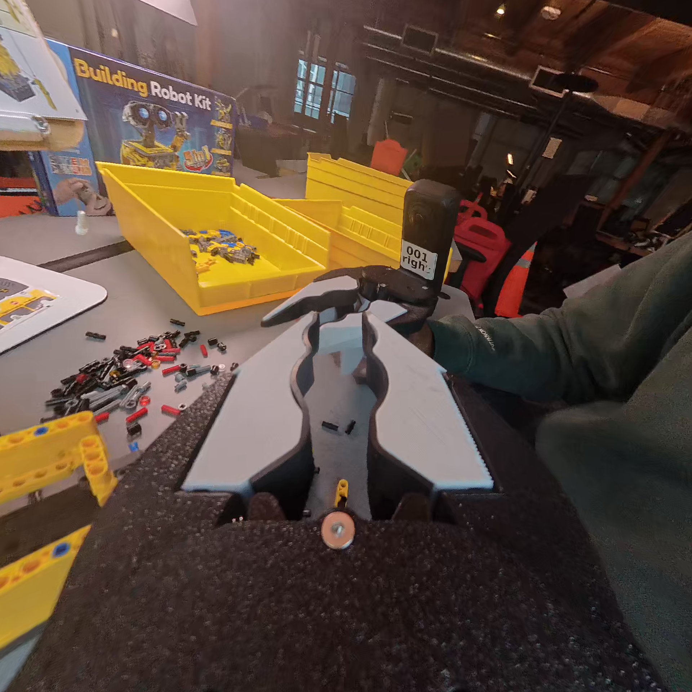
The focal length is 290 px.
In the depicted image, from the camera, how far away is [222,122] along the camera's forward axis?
578 mm

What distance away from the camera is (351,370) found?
24.5 centimetres

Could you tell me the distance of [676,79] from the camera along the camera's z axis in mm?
4028

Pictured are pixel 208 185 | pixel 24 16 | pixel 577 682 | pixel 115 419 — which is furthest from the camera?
pixel 208 185

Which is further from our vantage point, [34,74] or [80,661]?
[34,74]

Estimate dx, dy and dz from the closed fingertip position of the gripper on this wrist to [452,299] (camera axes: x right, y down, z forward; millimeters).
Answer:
(231, -87, 480)

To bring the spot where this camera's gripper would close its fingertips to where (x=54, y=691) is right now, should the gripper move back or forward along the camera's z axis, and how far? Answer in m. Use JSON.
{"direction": "back", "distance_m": 0.115}

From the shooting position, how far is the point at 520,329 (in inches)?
14.35

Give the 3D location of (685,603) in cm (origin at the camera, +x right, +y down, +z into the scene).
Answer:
(18.3, 13.9, 15.6)

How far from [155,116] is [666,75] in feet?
22.37

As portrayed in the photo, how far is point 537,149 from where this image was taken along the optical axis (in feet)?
12.90

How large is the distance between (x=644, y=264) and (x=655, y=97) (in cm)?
672.7

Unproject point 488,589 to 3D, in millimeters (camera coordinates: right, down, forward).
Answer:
(22, 38, 45)

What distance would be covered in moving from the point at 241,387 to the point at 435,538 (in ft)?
0.21

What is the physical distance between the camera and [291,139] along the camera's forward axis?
1035 millimetres

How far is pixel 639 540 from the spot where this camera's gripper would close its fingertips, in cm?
23.6

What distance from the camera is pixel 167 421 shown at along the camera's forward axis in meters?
0.24

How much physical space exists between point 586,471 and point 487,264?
1.07 meters

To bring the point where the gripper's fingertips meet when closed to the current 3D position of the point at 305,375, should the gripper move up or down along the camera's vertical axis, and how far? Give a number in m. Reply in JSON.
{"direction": "down", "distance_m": 0.025}

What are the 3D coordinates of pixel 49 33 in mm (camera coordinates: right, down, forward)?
(-427, -450, 418)

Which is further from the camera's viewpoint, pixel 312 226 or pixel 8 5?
pixel 312 226

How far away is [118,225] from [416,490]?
59.7 cm

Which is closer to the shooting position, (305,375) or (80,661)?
(80,661)

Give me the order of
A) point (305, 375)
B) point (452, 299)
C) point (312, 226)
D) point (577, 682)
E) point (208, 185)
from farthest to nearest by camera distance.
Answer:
point (452, 299) → point (208, 185) → point (312, 226) → point (305, 375) → point (577, 682)

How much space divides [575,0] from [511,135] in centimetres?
141.9

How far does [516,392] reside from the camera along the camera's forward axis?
370 millimetres

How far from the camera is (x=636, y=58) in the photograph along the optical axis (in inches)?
161.83
